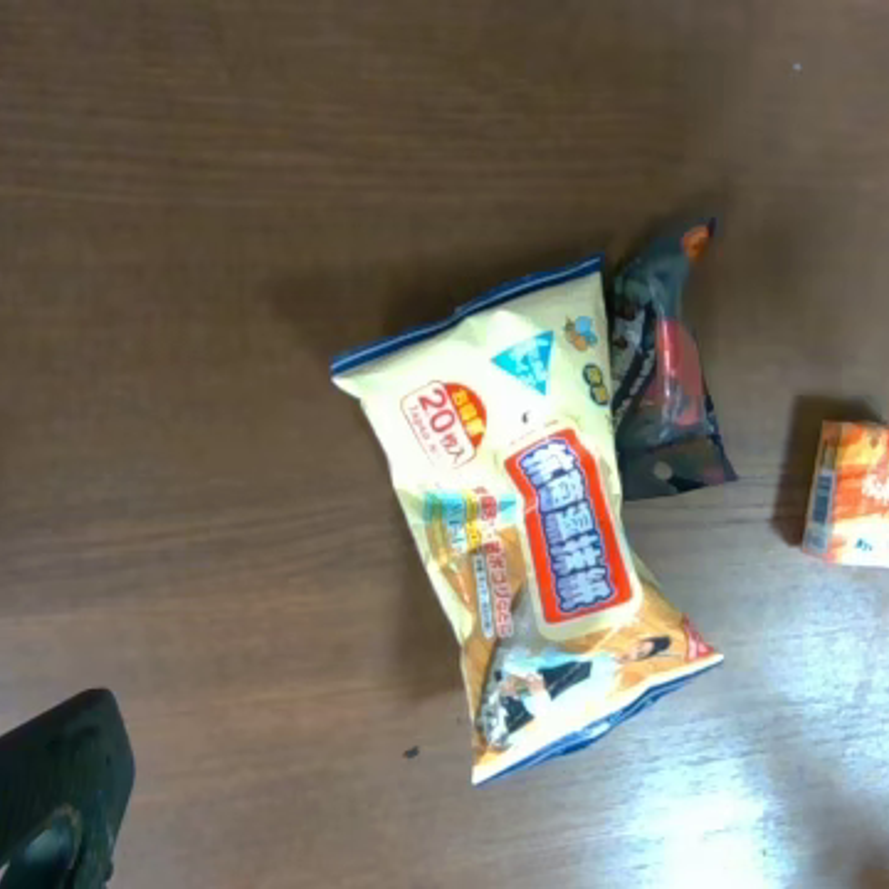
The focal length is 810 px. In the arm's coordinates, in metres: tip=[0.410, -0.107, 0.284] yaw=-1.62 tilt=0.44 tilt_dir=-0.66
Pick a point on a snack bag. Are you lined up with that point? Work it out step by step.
Snack bag: at (480, 391)
Going straight down, the gripper lands at: (362, 457)
Error right in the image ~ 0.050 m
Error up in the image ~ 0.031 m
Image right, in the arm's axes = (cos(yaw), sin(yaw)) = (cos(-1.62), sin(-1.62)) = (-0.049, -0.999)
Image up, in the arm's axes = (-sin(yaw), cos(yaw)) = (0.999, -0.049)
Move = error right * image right + error up * image up = 0.050 * (-0.049, -0.999) + 0.031 * (0.999, -0.049) = (0.029, -0.051) m
Goal = tip + move = (0.410, -0.107) + (0.029, -0.051) = (0.439, -0.158) m
Length of the move = sqrt(0.029**2 + (-0.051)**2) = 0.059 m
Lined up (within 0.02 m)? 0.059 >= 0.02, so no
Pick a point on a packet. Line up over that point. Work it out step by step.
Packet: at (665, 423)
Going straight down, the gripper lands at: (362, 457)
Error right in the image ~ 0.140 m
Error up in the image ~ 0.017 m
Image right, in the arm's axes = (cos(yaw), sin(yaw)) = (cos(-1.62), sin(-1.62)) = (-0.049, -0.999)
Image up, in the arm's axes = (-sin(yaw), cos(yaw)) = (0.999, -0.049)
Move = error right * image right + error up * image up = 0.140 * (-0.049, -0.999) + 0.017 * (0.999, -0.049) = (0.010, -0.141) m
Goal = tip + move = (0.410, -0.107) + (0.010, -0.141) = (0.420, -0.248) m
Length of the move = sqrt(0.010**2 + (-0.141)**2) = 0.141 m
Lined up before moving (within 0.02 m)? 0.141 >= 0.02, so no
